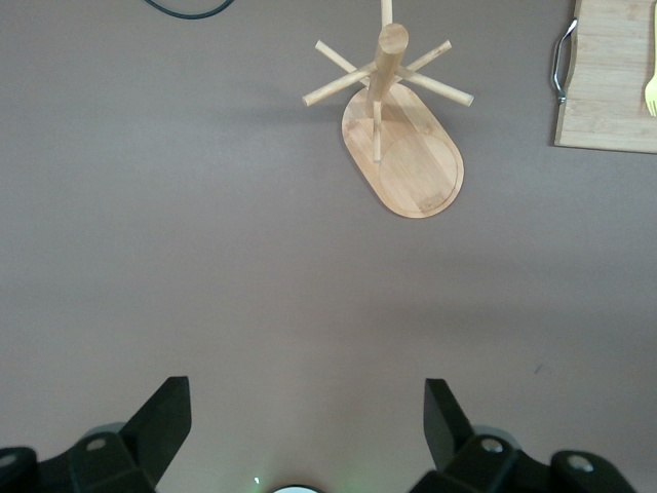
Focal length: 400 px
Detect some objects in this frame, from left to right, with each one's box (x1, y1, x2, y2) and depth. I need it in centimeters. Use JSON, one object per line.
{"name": "wooden mug tree", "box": [303, 0, 473, 218], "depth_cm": 60.2}
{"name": "wooden cutting board", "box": [555, 0, 657, 153], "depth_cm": 56.8}

